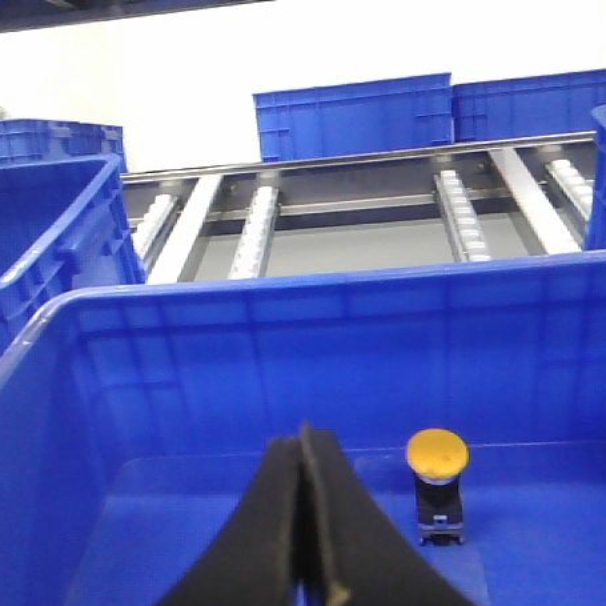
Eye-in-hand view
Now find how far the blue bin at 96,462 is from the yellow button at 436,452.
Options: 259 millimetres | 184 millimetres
259 millimetres

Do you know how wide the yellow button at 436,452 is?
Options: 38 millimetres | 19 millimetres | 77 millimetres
38 millimetres

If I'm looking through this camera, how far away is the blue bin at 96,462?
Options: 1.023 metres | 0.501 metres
0.501 metres

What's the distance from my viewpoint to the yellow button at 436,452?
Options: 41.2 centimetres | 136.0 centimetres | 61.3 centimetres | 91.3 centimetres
41.2 centimetres

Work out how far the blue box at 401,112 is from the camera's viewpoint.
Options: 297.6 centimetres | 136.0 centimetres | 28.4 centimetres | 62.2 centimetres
136.0 centimetres

